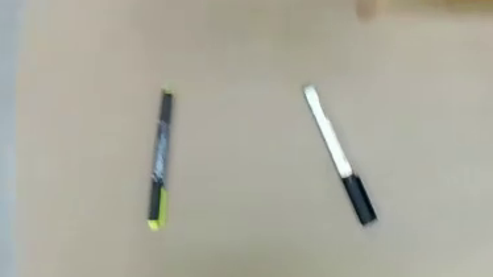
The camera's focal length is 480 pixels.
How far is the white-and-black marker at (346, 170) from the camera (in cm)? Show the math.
True size ≈ 13.5 cm
Opposite edges: (309, 86), (370, 222)
Apparent size = √((370 - 309)² + (222 - 86)²) = 149 px
Depth = focal length · true size / apparent size = 480 · 13.5 / 149 = 43.5 cm
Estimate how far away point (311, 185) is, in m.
0.431
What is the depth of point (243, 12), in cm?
43.9
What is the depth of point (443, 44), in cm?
41.6
